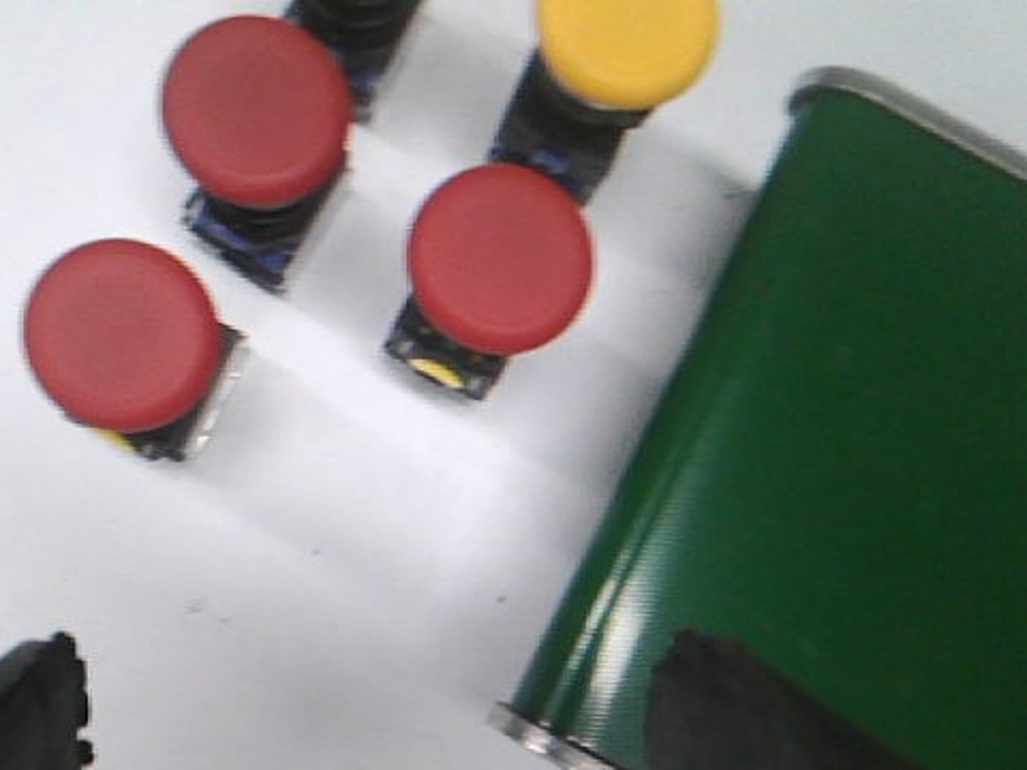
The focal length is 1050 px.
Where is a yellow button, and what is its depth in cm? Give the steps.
Location: (632, 54)
Edge pixels: (542, 54), (709, 54)
Apparent span = 709 - 542 = 167 px
Actual span ≈ 3.4 cm
Depth = focal length × actual span / apparent span = 1050 × 3.4 / 167 = 21.4 cm
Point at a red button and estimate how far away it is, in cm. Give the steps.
Location: (255, 95)
Edge pixels: (163, 111), (349, 111)
Apparent span = 349 - 163 = 186 px
Actual span ≈ 3.7 cm
Depth = focal length × actual span / apparent span = 1050 × 3.7 / 186 = 20.9 cm
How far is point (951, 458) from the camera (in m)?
0.219
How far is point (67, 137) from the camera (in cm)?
28.5
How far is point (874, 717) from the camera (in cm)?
21.5
